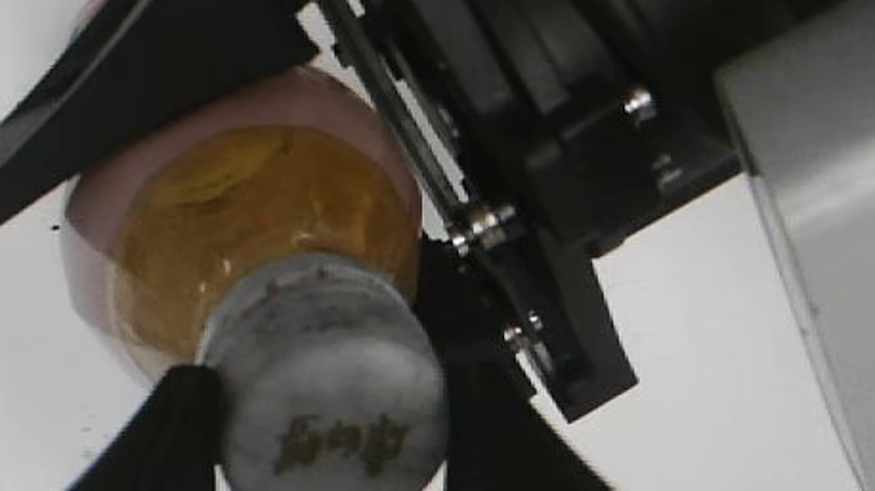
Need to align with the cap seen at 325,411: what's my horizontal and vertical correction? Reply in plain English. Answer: 0.001 m left and 0.011 m up in the gripper's frame.
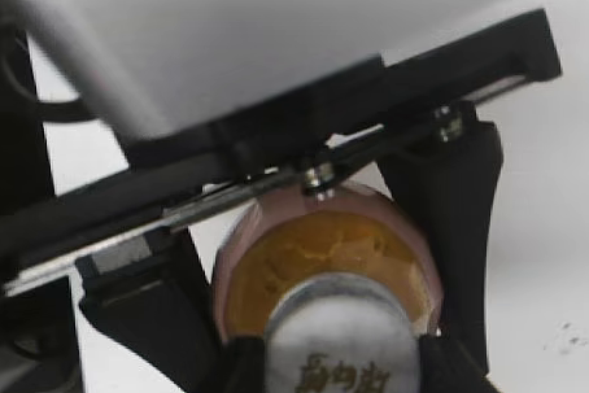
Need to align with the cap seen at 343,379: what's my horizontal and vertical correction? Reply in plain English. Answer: 0.000 m left and 0.008 m up in the gripper's frame.
